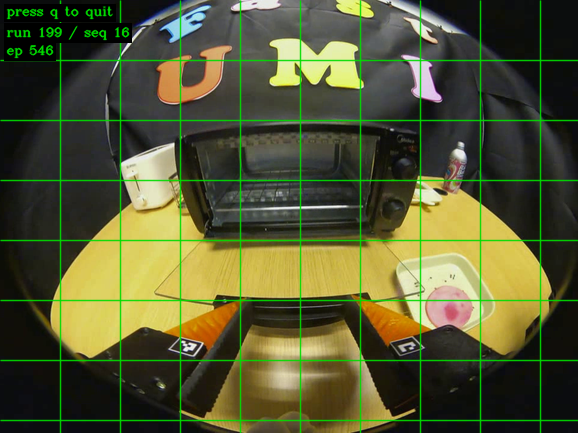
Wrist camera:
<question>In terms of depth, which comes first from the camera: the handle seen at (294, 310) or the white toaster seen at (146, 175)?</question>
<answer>The handle</answer>
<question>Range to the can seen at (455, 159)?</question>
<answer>39.0 centimetres</answer>
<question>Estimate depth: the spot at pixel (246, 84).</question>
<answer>51.5 centimetres</answer>
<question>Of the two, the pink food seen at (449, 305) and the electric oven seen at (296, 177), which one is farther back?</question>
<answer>The electric oven</answer>
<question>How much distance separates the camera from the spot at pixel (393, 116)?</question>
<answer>56.7 centimetres</answer>
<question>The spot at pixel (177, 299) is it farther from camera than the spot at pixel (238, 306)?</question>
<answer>Yes</answer>
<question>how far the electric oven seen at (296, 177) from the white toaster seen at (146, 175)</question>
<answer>37.2 centimetres</answer>
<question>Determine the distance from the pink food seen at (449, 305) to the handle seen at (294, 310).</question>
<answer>21.0 centimetres</answer>
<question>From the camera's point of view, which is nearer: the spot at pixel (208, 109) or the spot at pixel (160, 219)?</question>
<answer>The spot at pixel (160, 219)</answer>
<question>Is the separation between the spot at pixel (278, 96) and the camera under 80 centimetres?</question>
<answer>Yes</answer>
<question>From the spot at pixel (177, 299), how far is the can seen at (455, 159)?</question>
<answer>74.7 centimetres</answer>
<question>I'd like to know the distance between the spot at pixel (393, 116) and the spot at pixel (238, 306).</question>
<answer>80.9 centimetres</answer>
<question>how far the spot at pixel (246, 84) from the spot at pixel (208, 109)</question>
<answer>16.8 centimetres</answer>
